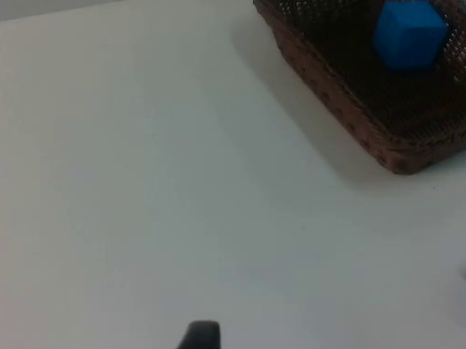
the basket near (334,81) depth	20.4 inches
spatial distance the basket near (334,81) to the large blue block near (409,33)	4.6 inches
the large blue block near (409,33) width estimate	2.9 inches
